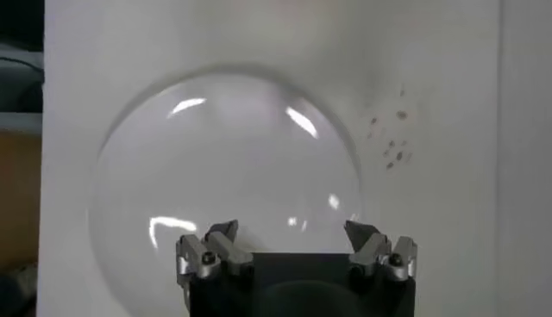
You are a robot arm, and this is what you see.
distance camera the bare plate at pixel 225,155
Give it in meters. 0.351 m
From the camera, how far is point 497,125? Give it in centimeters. 40.7 cm
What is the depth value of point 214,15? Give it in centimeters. 35.2 cm
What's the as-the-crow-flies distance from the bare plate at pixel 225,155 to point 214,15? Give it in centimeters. 17.7 cm
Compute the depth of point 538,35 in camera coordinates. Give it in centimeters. 40.8 cm
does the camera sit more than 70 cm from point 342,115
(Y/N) N
